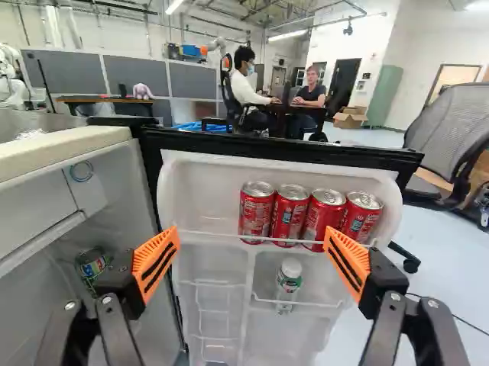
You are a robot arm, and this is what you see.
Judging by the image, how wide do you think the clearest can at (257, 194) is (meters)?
About 0.05 metres.
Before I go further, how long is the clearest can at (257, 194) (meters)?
About 0.09 metres.
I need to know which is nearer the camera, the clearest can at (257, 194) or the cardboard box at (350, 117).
The clearest can.
